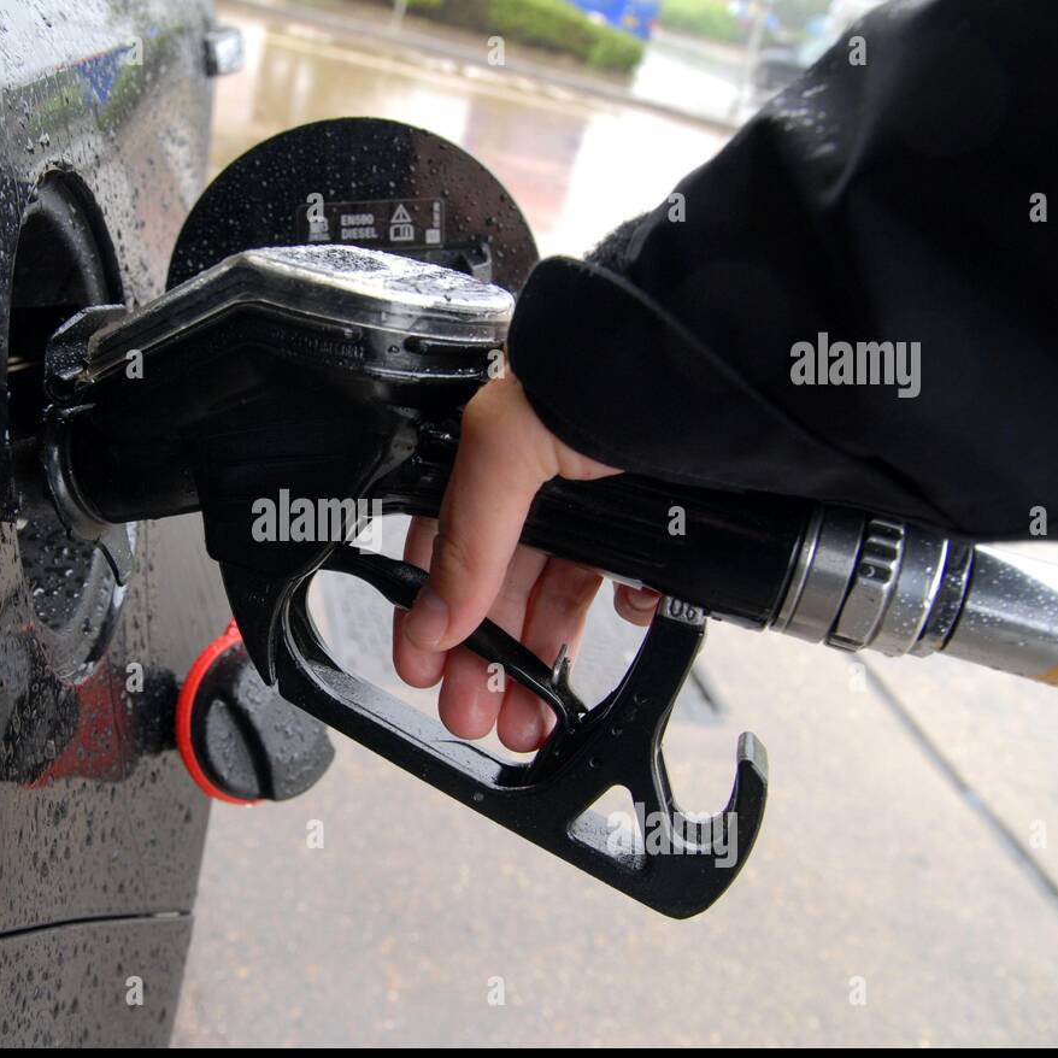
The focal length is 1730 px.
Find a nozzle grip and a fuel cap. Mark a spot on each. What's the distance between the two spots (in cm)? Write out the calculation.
Nozzle grip: at (558, 764), depth ≈ 57.4 cm
Fuel cap: at (245, 730), depth ≈ 69.3 cm
Offset across the image ≈ 10.9 cm
Depth offset = 69.3 - 57.4 = 11.9 cm
Total distance = √(offset across the image² + depth offset²) = √(10.9² + 11.9²) = 16.1 cm
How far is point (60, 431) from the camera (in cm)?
57.0
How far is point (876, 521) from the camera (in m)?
0.516
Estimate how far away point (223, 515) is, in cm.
54.8
